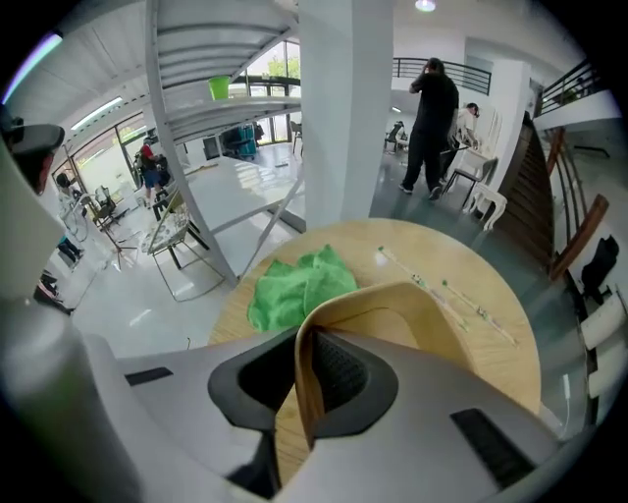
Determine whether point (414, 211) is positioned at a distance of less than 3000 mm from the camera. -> yes
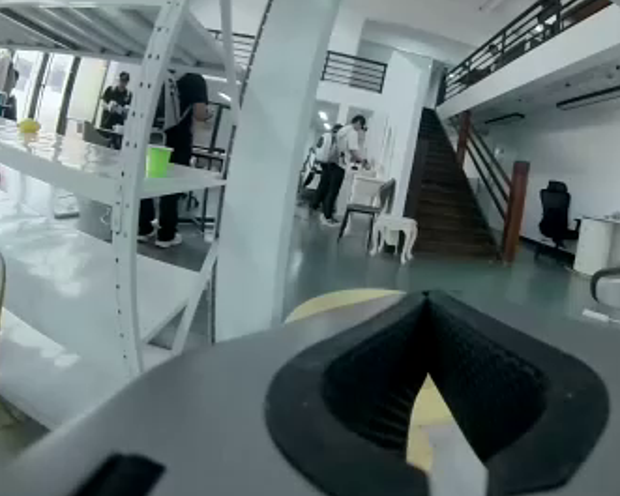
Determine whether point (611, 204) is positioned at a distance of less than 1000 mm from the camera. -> no
